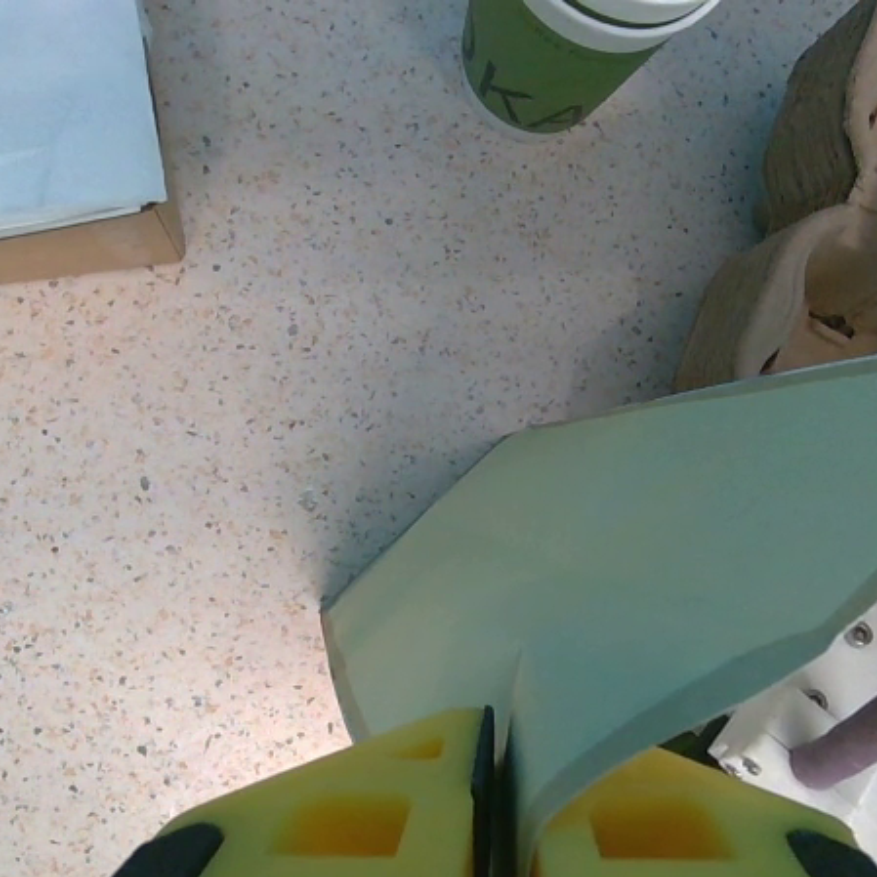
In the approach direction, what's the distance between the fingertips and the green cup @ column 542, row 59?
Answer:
It's 23.5 cm.
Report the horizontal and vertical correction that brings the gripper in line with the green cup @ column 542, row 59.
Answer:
1.2 cm right and 8.0 cm up, roughly.
